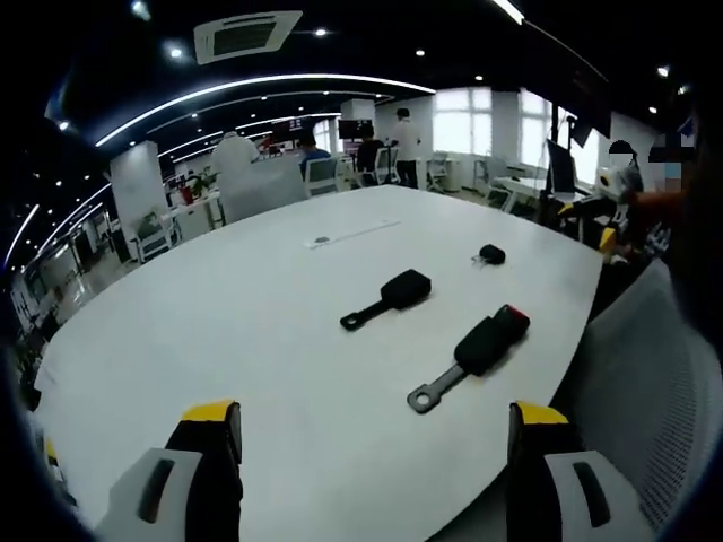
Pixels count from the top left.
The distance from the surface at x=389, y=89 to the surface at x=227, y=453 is 6.370 metres.
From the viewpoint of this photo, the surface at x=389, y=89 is 4.274 metres away.
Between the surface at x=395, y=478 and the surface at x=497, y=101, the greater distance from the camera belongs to the surface at x=497, y=101.
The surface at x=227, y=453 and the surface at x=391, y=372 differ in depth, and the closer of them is the surface at x=227, y=453.
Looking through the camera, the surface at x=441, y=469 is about 0.170 metres away.
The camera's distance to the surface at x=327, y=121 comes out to 5.089 metres.
